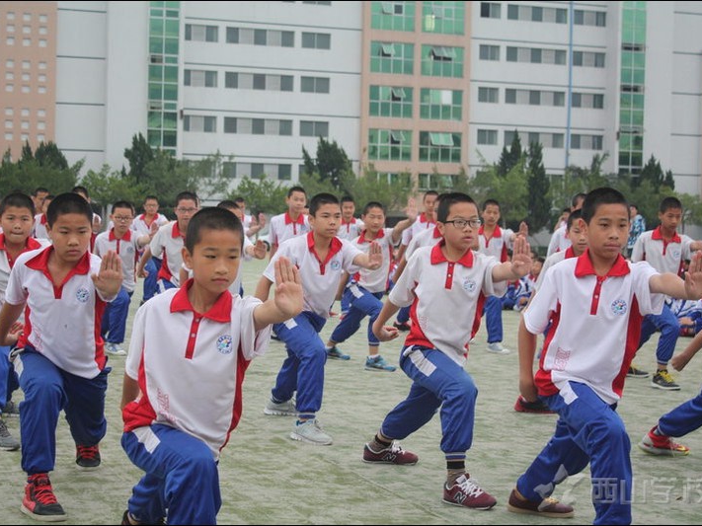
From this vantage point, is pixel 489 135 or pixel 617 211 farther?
pixel 489 135

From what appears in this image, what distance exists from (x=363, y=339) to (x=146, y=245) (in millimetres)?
3256

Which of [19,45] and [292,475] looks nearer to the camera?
[292,475]

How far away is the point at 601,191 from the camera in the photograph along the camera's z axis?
5291mm

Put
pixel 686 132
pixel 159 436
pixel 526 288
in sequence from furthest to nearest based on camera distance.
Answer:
pixel 686 132
pixel 526 288
pixel 159 436

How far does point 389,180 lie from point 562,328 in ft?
172

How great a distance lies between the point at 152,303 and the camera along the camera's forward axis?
14.3 ft

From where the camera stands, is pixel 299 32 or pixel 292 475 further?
pixel 299 32

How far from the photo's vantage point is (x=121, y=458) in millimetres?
6282

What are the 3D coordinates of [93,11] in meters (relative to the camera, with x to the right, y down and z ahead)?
(-14.49, -14.16, 55.49)

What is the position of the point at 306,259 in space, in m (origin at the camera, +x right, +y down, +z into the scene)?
(-0.37, -0.03, 8.17)

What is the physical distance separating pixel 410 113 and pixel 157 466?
55.5 meters

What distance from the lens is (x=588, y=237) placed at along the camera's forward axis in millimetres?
5291

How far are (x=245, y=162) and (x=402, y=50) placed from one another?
11.4 meters

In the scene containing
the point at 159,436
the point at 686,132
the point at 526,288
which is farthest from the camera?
the point at 686,132

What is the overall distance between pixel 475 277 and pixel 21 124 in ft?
173

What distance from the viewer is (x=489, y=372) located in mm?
10597

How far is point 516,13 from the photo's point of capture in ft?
194

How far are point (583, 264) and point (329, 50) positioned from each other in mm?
53076

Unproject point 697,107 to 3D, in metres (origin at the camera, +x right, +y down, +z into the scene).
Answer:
(21.86, -9.84, 62.54)

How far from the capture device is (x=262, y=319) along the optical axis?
425 cm

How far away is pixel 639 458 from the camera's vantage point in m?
6.71

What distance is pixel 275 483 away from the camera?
19.0 feet
